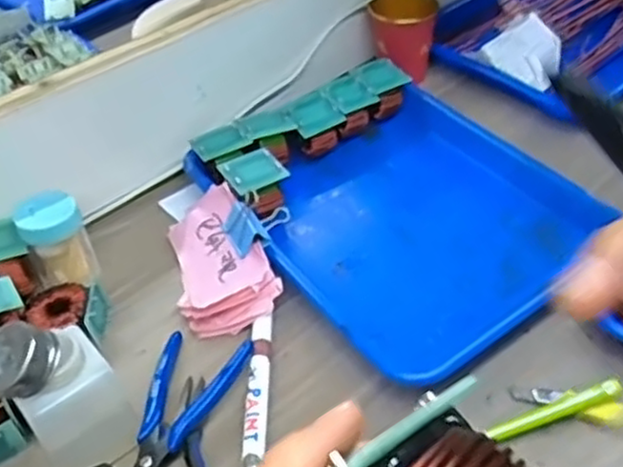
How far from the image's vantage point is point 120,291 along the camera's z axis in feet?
1.957

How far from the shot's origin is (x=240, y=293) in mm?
520

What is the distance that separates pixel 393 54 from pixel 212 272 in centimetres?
33.6

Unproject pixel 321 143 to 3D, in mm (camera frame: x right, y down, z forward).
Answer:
(9, -86, 672)

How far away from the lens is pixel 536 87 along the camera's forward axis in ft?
2.364

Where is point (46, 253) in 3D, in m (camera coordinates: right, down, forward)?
(-0.198, 0.015, 0.535)

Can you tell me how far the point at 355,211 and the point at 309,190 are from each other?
53mm

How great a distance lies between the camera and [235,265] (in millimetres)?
549

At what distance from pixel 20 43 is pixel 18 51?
1.5cm

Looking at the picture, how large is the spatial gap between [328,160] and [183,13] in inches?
9.54

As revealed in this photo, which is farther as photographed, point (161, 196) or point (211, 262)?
point (161, 196)

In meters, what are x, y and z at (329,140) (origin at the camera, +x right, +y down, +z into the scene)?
(0.018, -0.090, 0.675)

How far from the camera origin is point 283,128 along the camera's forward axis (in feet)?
2.097

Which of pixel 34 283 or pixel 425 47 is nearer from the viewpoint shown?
pixel 34 283

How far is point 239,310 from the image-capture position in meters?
0.524

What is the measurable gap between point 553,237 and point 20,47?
23.97 inches

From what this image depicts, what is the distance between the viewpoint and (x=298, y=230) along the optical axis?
590 millimetres

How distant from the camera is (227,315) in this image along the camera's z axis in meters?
0.526

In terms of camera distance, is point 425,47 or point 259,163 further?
point 425,47

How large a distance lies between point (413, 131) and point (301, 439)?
1.968 feet

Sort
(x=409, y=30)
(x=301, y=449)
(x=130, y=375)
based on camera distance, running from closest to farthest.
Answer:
(x=301, y=449) → (x=130, y=375) → (x=409, y=30)

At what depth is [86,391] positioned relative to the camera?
41.0 cm

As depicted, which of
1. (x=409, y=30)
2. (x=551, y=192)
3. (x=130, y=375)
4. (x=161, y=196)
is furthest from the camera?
(x=409, y=30)
